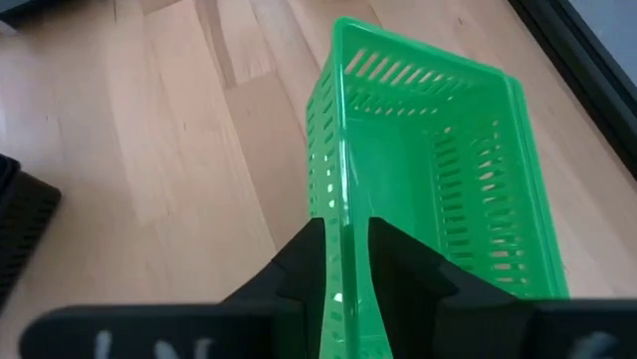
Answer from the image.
Say someone nudges the black basket at (30, 198) straight away from the middle of the picture. Would it slide right or left? left
Say the bright green basket at (423, 158) is blown leftward. Does it drift toward the edge or the middle of the image? the middle
Turned upside down by a half turn, would the image show the bright green basket at (423, 158) in its left half? yes
